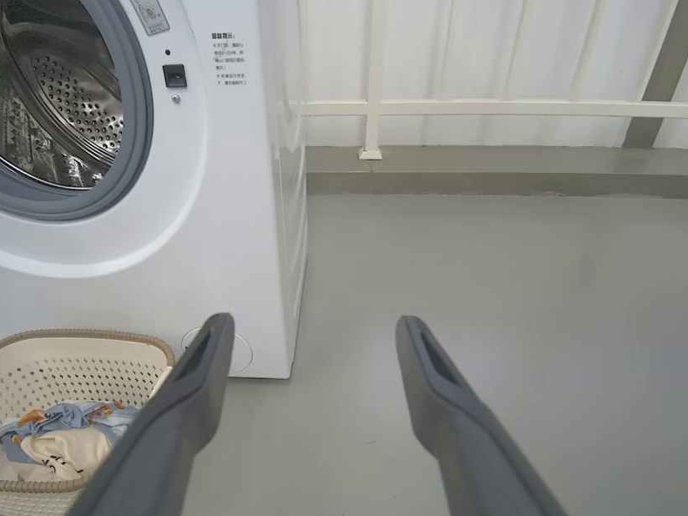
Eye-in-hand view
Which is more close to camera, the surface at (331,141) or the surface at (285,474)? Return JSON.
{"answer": "surface at (285,474)"}
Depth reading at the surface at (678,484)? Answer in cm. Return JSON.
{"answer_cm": 52.5}
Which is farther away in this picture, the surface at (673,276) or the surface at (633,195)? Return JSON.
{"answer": "surface at (633,195)"}
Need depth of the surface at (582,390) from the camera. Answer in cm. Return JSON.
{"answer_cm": 64.2}
